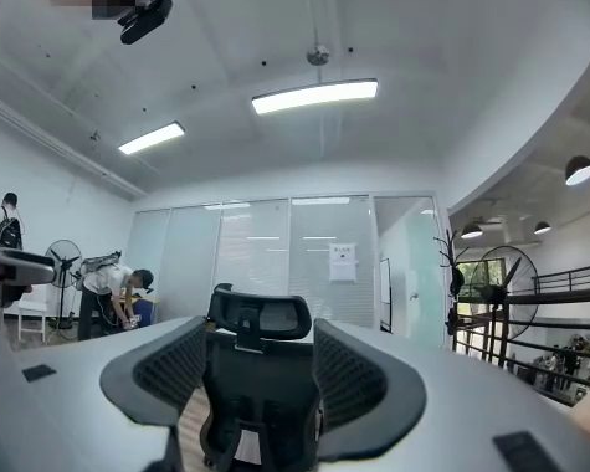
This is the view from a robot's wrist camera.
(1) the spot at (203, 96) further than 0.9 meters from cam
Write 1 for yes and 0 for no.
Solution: 1
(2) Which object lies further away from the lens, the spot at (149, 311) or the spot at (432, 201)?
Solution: the spot at (432, 201)
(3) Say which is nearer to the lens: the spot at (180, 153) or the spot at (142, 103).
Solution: the spot at (142, 103)
